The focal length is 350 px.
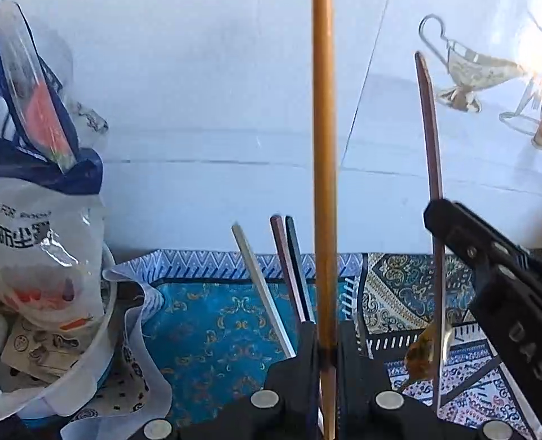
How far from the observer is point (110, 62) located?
0.758 ft

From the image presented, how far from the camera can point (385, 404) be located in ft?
0.225

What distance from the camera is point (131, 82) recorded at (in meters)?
0.244

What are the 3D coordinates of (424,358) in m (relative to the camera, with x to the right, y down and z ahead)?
(0.103, 0.095, 0.207)

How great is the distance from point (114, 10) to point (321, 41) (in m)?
0.215

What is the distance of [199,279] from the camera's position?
14.37 inches

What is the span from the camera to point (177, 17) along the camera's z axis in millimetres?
218

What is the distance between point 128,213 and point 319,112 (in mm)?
282

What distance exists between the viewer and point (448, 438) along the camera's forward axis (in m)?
0.058

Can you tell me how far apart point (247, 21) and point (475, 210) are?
0.324m

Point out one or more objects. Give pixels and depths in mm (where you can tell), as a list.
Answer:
- black chopstick (290,266): 209 mm
- printed plastic bag (30,198)
- yellow bamboo chopstick (324,136): 88 mm
- thin purple-brown chopstick (428,125)

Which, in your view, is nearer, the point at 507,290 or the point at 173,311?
the point at 507,290

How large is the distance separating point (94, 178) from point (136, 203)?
0.445ft

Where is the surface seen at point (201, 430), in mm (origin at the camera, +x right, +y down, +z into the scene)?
(-19, 49, 71)

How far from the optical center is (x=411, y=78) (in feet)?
0.852

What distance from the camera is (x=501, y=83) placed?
0.260m

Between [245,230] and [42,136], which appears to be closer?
[42,136]

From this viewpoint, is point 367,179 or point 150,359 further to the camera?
point 367,179
